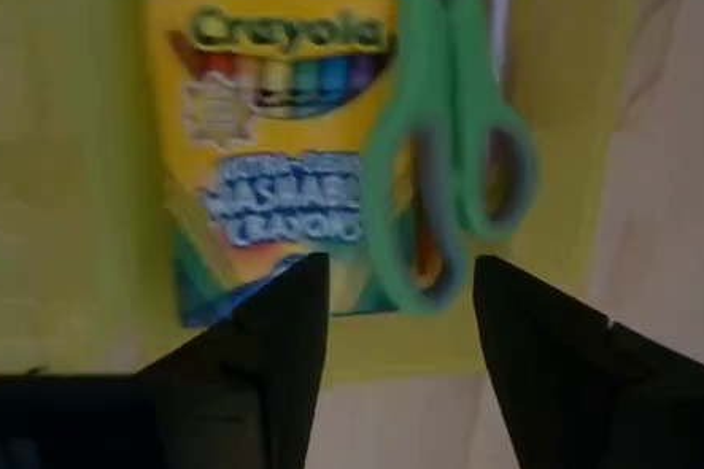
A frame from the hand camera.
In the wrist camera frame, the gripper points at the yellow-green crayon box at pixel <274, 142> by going up.
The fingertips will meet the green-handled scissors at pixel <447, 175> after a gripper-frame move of 1.5 cm right, 0.7 cm up and 5.3 cm forward.
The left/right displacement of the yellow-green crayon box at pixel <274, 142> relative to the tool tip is 3.5 cm left.
